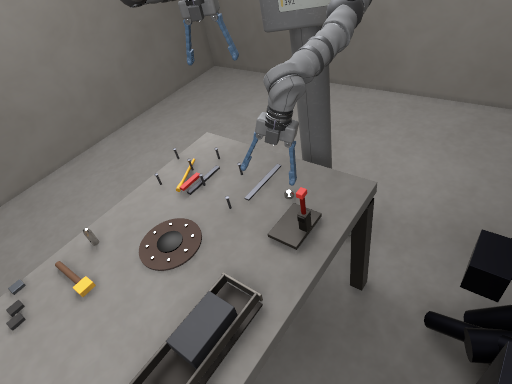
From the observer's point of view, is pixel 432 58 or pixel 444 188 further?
pixel 432 58

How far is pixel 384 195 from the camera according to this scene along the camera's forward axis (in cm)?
196.7

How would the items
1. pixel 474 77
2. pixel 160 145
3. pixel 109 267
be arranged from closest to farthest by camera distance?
pixel 109 267 < pixel 474 77 < pixel 160 145

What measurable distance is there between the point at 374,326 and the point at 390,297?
0.16 metres

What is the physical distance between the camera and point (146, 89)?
3232mm

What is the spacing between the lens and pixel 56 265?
1.16 metres

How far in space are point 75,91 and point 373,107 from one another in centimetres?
237.0

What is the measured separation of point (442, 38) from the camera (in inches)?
91.41

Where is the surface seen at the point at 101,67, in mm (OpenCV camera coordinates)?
(-1286, -1037, 2831)

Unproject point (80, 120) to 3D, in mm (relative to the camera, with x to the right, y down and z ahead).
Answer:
(-1459, -594, 2827)

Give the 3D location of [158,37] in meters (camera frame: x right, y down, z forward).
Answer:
(-0.908, -1.438, 3.165)

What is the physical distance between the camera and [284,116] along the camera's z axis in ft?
2.60

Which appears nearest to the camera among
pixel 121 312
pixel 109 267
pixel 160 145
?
pixel 121 312

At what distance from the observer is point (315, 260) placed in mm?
1016

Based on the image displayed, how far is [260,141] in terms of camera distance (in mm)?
2585

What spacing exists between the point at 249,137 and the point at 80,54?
4.856 ft

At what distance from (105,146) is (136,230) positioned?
197.5 centimetres

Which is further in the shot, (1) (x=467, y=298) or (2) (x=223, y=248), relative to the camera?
(1) (x=467, y=298)

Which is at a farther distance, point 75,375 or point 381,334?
point 381,334

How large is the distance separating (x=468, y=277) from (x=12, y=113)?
290.4 cm

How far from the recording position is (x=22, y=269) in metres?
2.04

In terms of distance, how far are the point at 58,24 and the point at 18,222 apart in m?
1.46

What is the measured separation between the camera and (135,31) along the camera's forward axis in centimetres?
297.0
